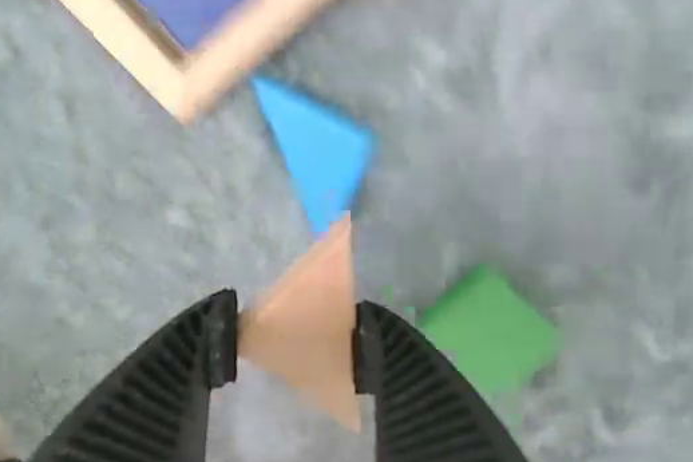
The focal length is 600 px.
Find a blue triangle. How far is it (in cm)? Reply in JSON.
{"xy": [327, 150], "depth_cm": 15.4}
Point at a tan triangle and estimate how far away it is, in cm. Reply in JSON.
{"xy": [297, 331], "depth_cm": 12.6}
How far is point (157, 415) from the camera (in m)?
0.090
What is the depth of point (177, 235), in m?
0.177
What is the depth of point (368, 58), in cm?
15.3
